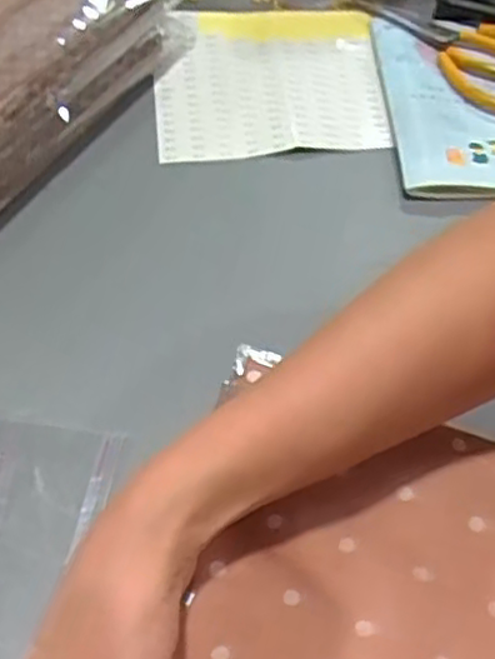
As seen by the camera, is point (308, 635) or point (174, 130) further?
point (174, 130)

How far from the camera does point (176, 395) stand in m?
0.651

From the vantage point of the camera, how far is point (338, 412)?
302 mm

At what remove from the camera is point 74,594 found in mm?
281

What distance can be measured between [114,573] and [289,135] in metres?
0.389

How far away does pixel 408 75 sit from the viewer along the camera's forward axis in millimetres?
624

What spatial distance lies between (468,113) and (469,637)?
39.4cm

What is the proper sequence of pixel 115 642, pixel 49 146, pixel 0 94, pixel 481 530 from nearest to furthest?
pixel 115 642, pixel 481 530, pixel 0 94, pixel 49 146

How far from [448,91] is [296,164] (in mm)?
133

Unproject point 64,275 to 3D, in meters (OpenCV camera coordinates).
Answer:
(-0.142, -0.041, 0.608)

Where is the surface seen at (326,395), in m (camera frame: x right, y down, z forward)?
(0.030, 0.025, 0.300)

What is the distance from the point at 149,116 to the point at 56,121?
0.281 ft

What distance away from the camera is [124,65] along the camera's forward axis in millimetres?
608

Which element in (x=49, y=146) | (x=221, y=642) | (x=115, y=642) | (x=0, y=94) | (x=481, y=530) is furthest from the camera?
(x=49, y=146)

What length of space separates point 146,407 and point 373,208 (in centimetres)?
24.3

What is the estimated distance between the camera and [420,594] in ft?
1.125

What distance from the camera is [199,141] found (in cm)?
59.6

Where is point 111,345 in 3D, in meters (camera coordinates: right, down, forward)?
(-0.111, 0.014, 0.637)

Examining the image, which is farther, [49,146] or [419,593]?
[49,146]

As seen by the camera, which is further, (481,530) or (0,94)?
(0,94)

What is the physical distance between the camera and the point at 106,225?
0.587 metres

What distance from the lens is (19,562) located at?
401 millimetres

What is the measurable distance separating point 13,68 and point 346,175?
245mm
